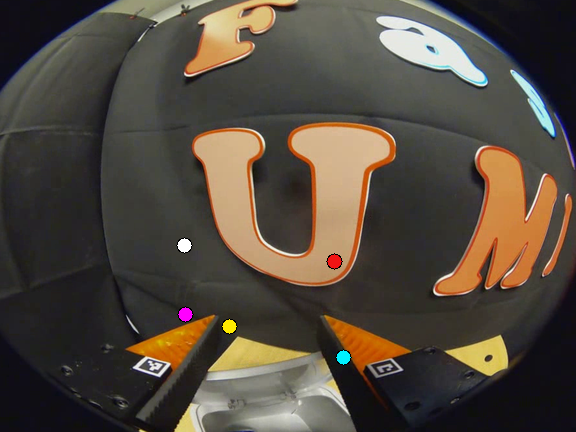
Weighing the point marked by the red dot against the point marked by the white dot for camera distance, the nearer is the point marked by the red dot.
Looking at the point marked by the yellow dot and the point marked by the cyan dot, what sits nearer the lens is the point marked by the cyan dot.
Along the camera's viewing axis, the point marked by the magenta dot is 50.3 centimetres out.
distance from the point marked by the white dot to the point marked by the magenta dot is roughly 27.6 centimetres
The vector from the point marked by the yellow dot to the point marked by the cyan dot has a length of 55.3 centimetres.
